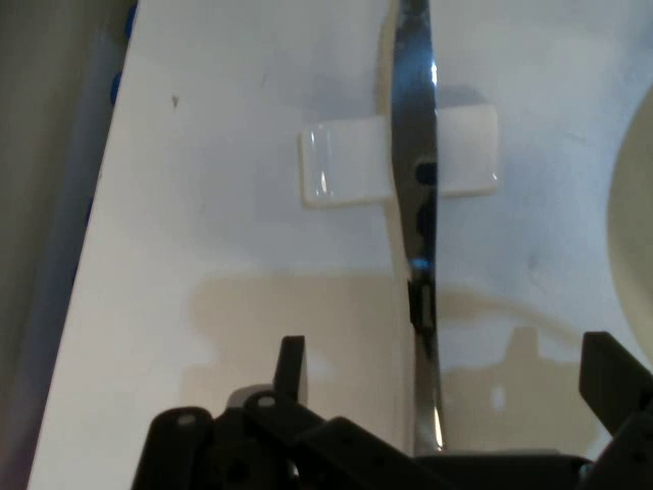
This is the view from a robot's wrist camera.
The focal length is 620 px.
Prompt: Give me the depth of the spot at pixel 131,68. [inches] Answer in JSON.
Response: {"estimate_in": 10.7}

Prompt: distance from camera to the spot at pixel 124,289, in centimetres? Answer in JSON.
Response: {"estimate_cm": 27.0}

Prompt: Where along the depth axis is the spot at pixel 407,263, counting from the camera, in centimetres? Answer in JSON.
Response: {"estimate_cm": 24.4}

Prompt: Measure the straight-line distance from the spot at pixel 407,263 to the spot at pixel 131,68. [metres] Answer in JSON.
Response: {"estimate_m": 0.148}

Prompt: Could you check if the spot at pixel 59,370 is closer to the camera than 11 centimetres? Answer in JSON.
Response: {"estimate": false}

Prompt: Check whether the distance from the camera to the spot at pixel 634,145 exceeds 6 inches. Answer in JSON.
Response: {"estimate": true}

